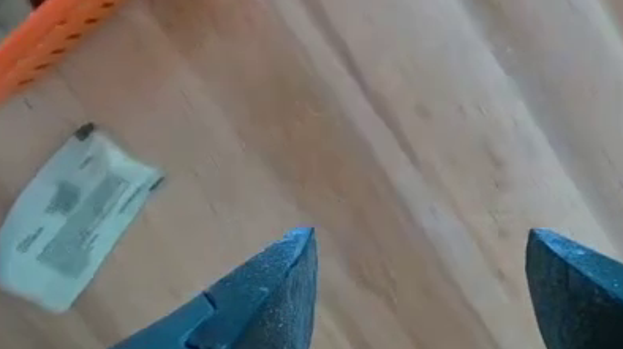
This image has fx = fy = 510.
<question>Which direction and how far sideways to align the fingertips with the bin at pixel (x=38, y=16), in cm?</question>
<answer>8.8 centimetres left.</answer>
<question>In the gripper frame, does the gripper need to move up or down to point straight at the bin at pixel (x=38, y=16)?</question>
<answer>Up.</answer>
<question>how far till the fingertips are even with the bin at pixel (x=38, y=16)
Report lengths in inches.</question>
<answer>About 0.9 inches.</answer>
